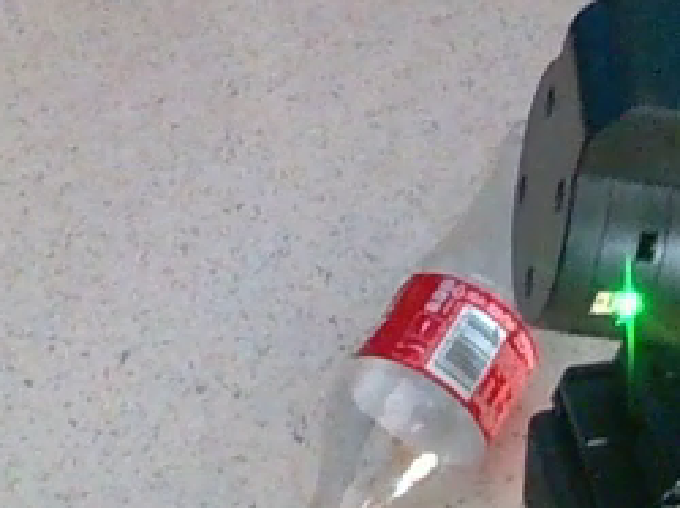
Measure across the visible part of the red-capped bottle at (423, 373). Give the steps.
Actual size ≈ 5.8 cm
Edges: (370, 337), (500, 426)
Size in the image = sqrt((500 - 370)^2 + (426 - 337)^2) = 158 px
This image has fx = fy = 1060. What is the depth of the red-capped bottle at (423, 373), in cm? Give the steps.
Depth = focal length * actual size / size in the image = 1060 * 5.8 / 158 = 38.9 cm
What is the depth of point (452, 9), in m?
0.641
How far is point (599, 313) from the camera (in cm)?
20.1
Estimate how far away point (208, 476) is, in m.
0.441
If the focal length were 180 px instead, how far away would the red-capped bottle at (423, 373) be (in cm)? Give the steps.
Depth = focal length * actual size / size in the image = 180 * 5.8 / 158 = 6.6 cm
